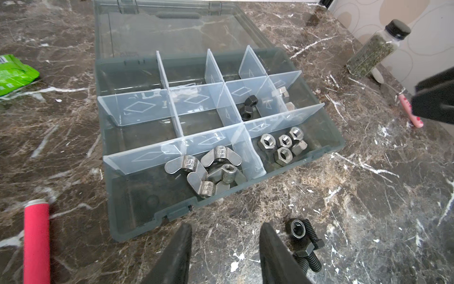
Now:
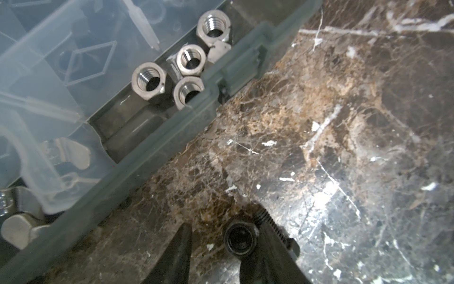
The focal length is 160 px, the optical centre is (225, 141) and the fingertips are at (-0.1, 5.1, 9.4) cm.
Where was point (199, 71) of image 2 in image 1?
[289, 147]
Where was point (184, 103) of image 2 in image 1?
[282, 158]
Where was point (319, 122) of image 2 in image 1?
[331, 191]
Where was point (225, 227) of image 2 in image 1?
[290, 221]
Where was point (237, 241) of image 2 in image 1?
[296, 230]
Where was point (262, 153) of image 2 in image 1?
[306, 194]
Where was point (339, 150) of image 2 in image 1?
[339, 207]
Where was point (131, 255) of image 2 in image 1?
[236, 220]
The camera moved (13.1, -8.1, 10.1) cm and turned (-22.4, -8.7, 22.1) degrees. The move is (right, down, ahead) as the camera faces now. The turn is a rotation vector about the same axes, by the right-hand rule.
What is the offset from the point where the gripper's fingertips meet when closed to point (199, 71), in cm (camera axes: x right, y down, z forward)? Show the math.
Same point in image 1: (289, 147)
Lens distortion: small
Corrected for the turn = (289, 147) rotated by (22.4, 8.7, -22.1) degrees = (311, 46)
Shift in x = 311 − 199 = 112 px
Pixels from centre = 311 − 225 = 86 px
Depth = (focal length × move right − pixels from centre × move ahead) ÷ shift = (160 × 13.1 − 86 × 10.1) ÷ 112 = (2096 − 868.6) ÷ 112 = 1227.4 ÷ 112 = 11.0 cm
Right of the camera ≈ -1.8 cm
Down from the camera ≈ -4.4 cm
Offset = (right, down, depth) − fingertips = (-1.8, -4.4, 11.0) − (-0.1, 5.1, 9.4) = (-1.7, -9.5, 1.6) cm
Is that point where the fingertips would close? no
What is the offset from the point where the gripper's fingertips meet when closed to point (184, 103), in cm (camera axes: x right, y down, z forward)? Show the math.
Same point in image 1: (282, 158)
Lens distortion: small
Corrected for the turn = (282, 158) rotated by (22.4, 8.7, -22.1) degrees = (305, 63)
Shift in x = 305 − 184 = 121 px
Pixels from centre = 305 − 225 = 80 px
Depth = (focal length × move right − pixels from centre × move ahead) ÷ shift = (160 × 13.1 − 80 × 10.1) ÷ 121 = (2096 − 808) ÷ 121 = 1288 ÷ 121 = 10.6 cm
Right of the camera ≈ -2.8 cm
Down from the camera ≈ -2.3 cm
Offset = (right, down, depth) − fingertips = (-2.8, -2.3, 10.6) − (-0.1, 5.1, 9.4) = (-2.7, -7.4, 1.2) cm
Is that point where the fingertips would close? no
